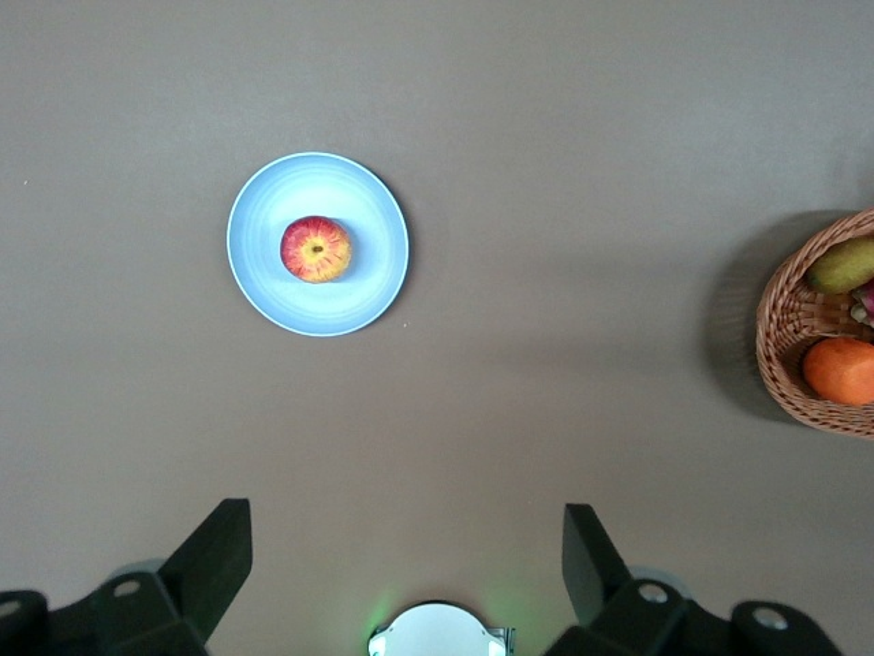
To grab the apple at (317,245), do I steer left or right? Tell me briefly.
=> Aligning the TCP with the apple at (317,245) requires a shift to the left.
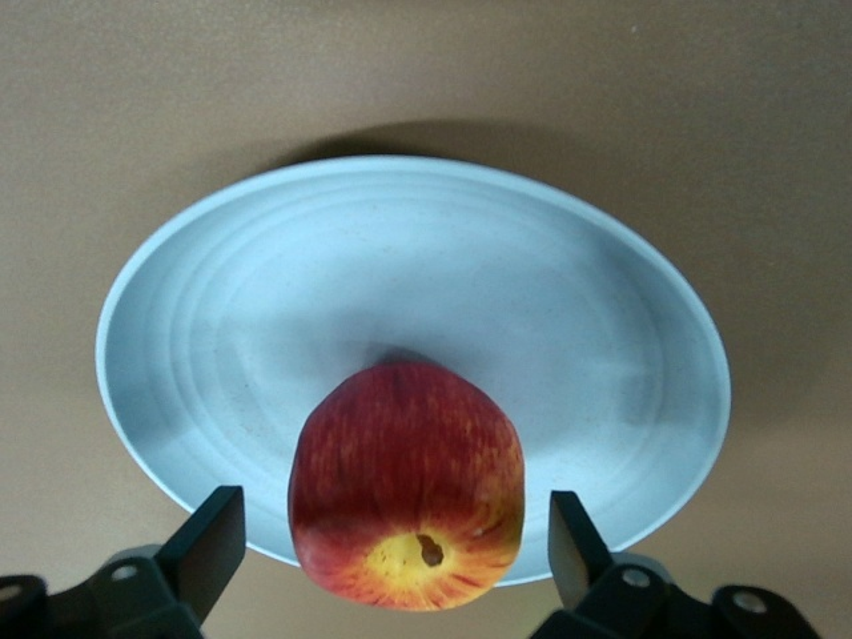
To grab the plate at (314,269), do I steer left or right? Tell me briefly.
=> Aligning the TCP with the plate at (314,269) requires a shift to the left.
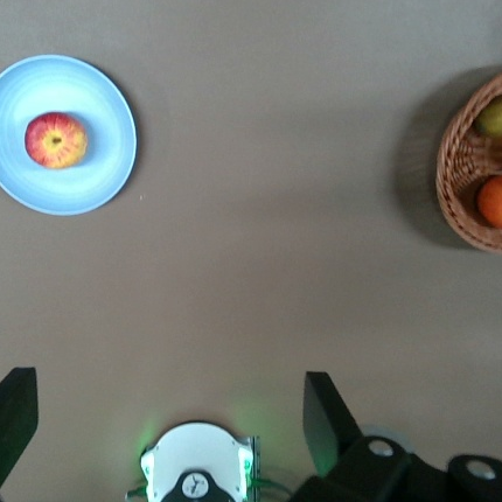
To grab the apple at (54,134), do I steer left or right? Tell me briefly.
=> Aligning the TCP with the apple at (54,134) requires a shift to the left.
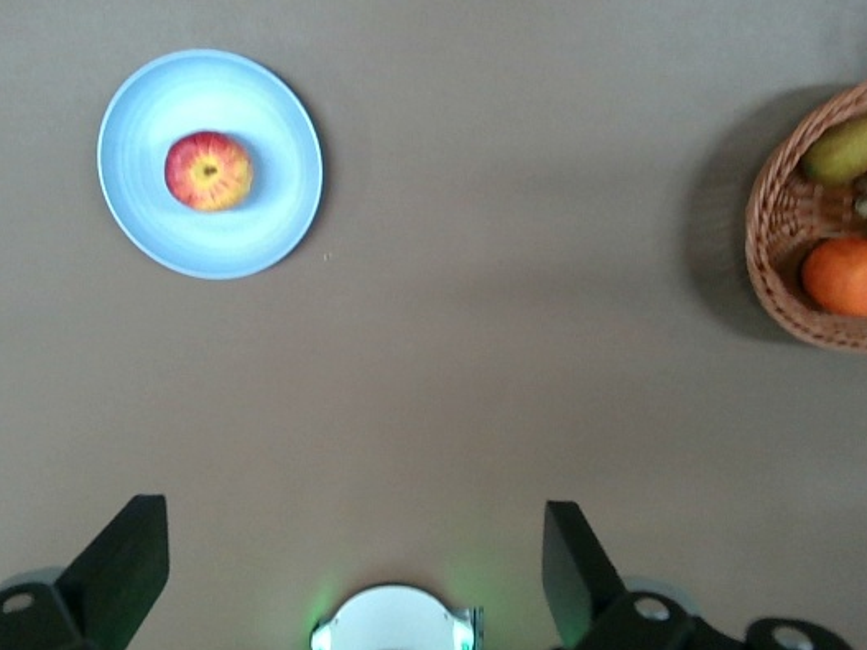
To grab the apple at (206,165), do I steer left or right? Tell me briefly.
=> Aligning the TCP with the apple at (206,165) requires a shift to the left.
